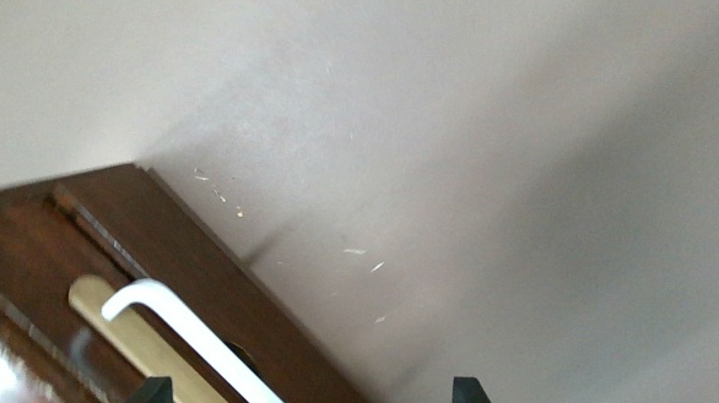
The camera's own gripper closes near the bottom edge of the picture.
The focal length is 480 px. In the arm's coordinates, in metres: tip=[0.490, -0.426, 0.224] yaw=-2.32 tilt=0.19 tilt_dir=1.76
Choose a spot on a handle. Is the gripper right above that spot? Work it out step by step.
Handle: at (150, 293)
Going straight down, the gripper lands at: (363, 217)
Offset right in the picture ~ -0.101 m
Offset up in the picture ~ -0.001 m
Picture right, in the arm's axes = (cos(yaw), sin(yaw)) = (cos(-2.32), sin(-2.32)) = (-0.681, -0.732)
Picture up, in the arm's axes = (-sin(yaw), cos(yaw)) = (0.732, -0.681)
Move = offset right * picture right + offset up * picture up = -0.101 * (-0.681, -0.732) + (-0.001) * (0.732, -0.681) = (0.068, 0.075) m
Goal = tip + move = (0.490, -0.426) + (0.068, 0.075) = (0.558, -0.351) m
Length of the move = sqrt(0.068**2 + 0.075**2) = 0.101 m
Lined up (within 0.02 m)? 0.101 >= 0.02, so no
